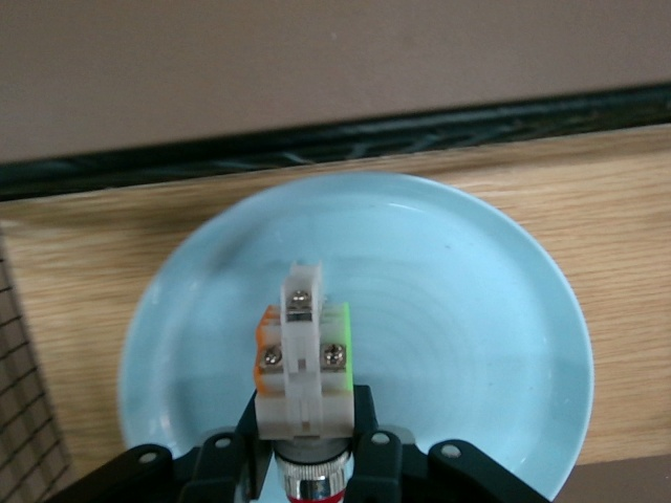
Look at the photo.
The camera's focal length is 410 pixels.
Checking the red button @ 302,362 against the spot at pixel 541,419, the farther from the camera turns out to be the spot at pixel 541,419.
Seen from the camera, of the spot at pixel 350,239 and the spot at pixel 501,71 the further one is the spot at pixel 501,71.
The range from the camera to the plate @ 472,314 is seven inches.
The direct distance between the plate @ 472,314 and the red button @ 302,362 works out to three inches.
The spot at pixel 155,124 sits twelve inches from the camera.
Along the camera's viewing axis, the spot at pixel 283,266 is six inches out.
